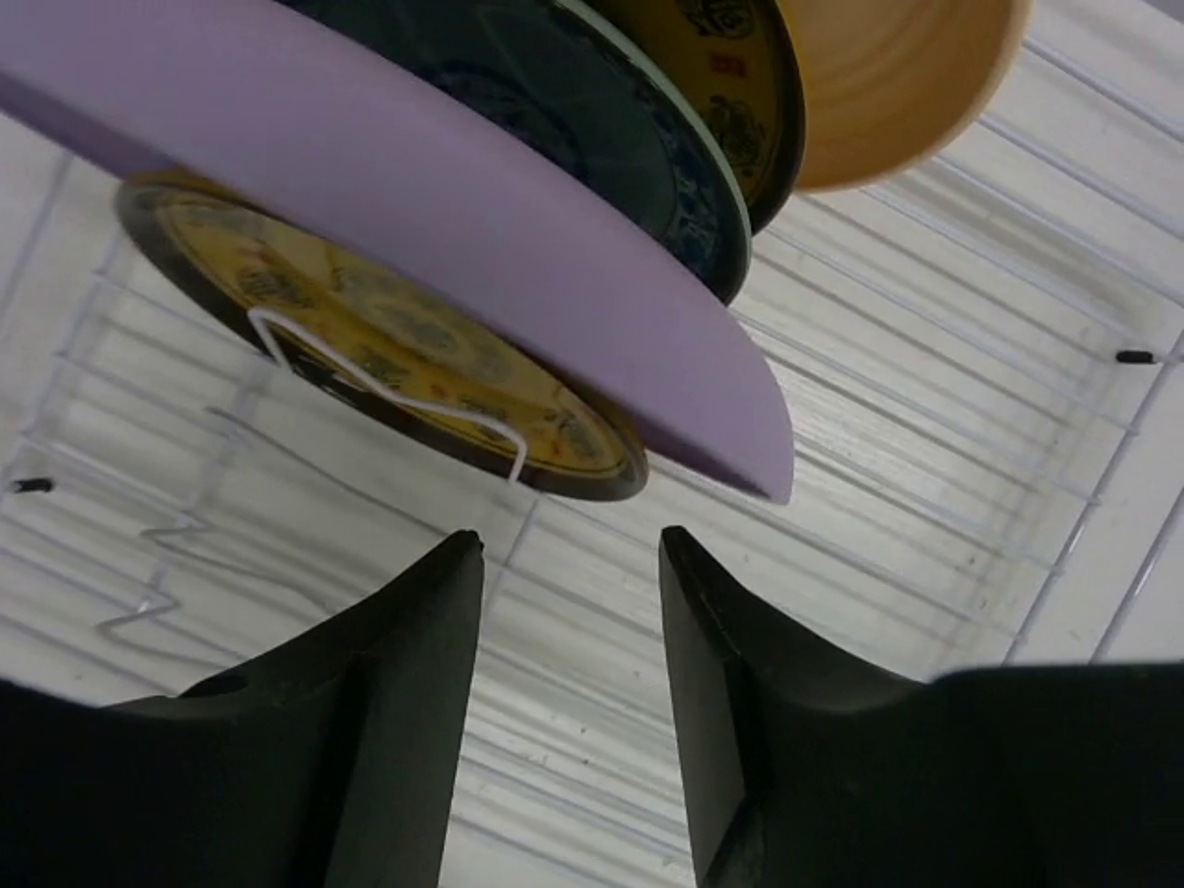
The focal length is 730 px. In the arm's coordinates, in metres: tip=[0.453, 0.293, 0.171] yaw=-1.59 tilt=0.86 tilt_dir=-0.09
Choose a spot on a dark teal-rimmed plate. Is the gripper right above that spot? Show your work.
Dark teal-rimmed plate: at (609, 132)
Where the gripper would land: (558, 493)
Gap right in the picture ≈ 0.011 m
Gap up in the picture ≈ 0.089 m
Picture right, in the arm's axes = (cos(yaw), sin(yaw)) = (cos(-1.59), sin(-1.59)) = (-0.019, -1.000)
Picture up, in the arm's axes = (-sin(yaw), cos(yaw)) = (1.000, -0.019)
Move = gap right × picture right + gap up × picture up = 0.011 × (-0.019, -1.000) + 0.089 × (1.000, -0.019) = (0.089, -0.013) m
Target = tip + move = (0.453, 0.293) + (0.089, -0.013) = (0.542, 0.280) m
Distance to move = √(0.089² + (-0.013)²) = 0.090 m
Lined up (within 0.02 m)? 0.090 ≥ 0.02, so no
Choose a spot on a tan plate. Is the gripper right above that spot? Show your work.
Tan plate: at (907, 73)
Where the gripper would land: (558, 493)
Gap right in the picture ≈ 0.075 m
Gap up in the picture ≈ 0.099 m
Picture right, in the arm's axes = (cos(yaw), sin(yaw)) = (cos(-1.59), sin(-1.59)) = (-0.019, -1.000)
Picture up, in the arm's axes = (-sin(yaw), cos(yaw)) = (1.000, -0.019)
Move = gap right × picture right + gap up × picture up = 0.075 × (-0.019, -1.000) + 0.099 × (1.000, -0.019) = (0.098, -0.077) m
Target = tip + move = (0.453, 0.293) + (0.098, -0.077) = (0.551, 0.216) m
Distance to move = √(0.098² + (-0.077)²) = 0.125 m
Lined up (within 0.02 m)? 0.125 ≥ 0.02, so no
